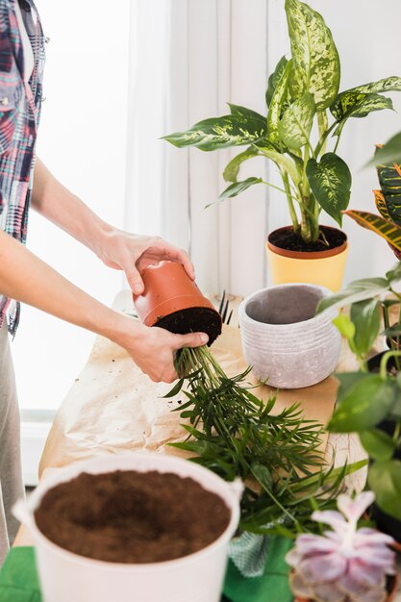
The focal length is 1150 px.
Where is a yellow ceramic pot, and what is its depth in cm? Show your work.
Location: (308, 265)
Opposite edges: (268, 262), (344, 268)
Apparent span = sqrt((344 - 268)^2 + (268 - 262)^2) = 76 px
True span: about 13.5 cm
Distance from the camera = focal length * true span / apparent span = 1150 * 13.5 / 76 = 204.3 cm
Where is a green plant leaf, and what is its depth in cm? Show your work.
Location: (221, 132)
Opposite edges: (163, 138), (265, 125)
Apparent span = sqrt((265 - 163)^2 + (138 - 125)^2) = 103 px
True span: about 18.1 cm
Distance from the camera = focal length * true span / apparent span = 1150 * 18.1 / 103 = 202.1 cm
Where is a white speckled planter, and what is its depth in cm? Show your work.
Location: (288, 335)
Opposite edges: (263, 288), (314, 384)
Apparent span = sqrt((314 - 263)^2 + (384 - 288)^2) = 109 px
True span: about 16.9 cm
Distance from the camera = focal length * true span / apparent span = 1150 * 16.9 / 109 = 178.3 cm
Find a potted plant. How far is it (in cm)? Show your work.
Location: (343, 558)
Opposite edges: (292, 590), (384, 534)
Apparent span = sqrt((384 - 292)^2 + (590 - 534)^2) = 108 px
True span: about 12.1 cm
Distance from the camera = focal length * true span / apparent span = 1150 * 12.1 / 108 = 128.8 cm
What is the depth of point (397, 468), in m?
1.31
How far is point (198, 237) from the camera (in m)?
2.38
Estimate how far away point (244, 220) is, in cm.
235.6
